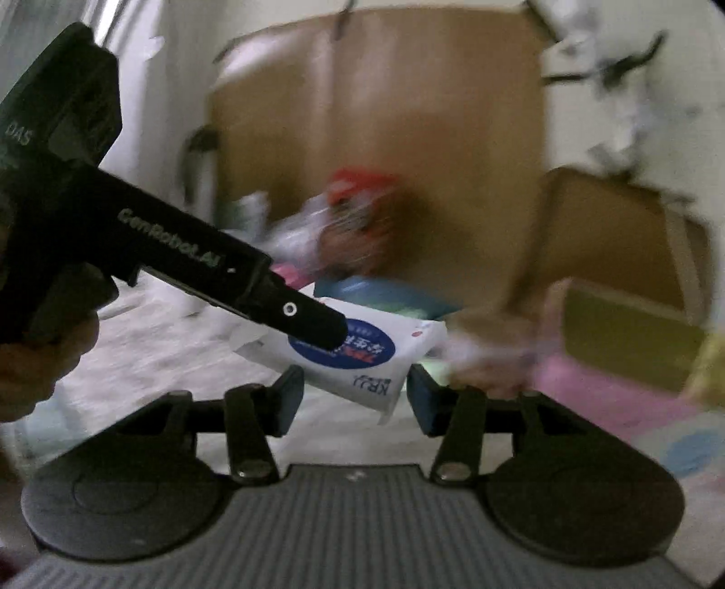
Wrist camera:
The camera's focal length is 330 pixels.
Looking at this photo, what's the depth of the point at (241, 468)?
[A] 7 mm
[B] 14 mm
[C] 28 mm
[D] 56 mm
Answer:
[D]
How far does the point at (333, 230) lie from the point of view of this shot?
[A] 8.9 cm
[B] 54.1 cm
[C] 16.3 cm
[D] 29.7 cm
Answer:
[B]
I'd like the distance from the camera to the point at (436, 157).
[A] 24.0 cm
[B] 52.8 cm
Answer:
[B]
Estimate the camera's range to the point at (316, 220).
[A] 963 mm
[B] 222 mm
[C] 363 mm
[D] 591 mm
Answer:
[D]
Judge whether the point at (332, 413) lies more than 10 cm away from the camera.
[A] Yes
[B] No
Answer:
[A]
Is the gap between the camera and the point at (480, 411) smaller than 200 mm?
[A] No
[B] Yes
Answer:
[B]
